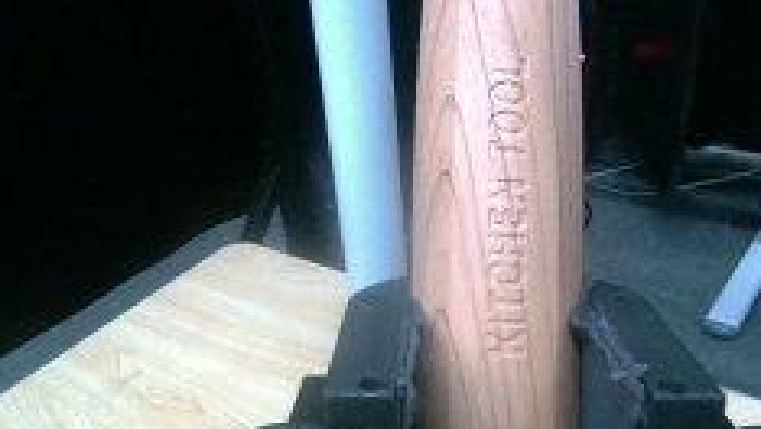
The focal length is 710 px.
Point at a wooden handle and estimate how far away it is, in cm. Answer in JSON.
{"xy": [495, 147], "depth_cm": 9.3}
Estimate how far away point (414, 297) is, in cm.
10.0
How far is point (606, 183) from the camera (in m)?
2.059
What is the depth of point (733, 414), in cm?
46.9
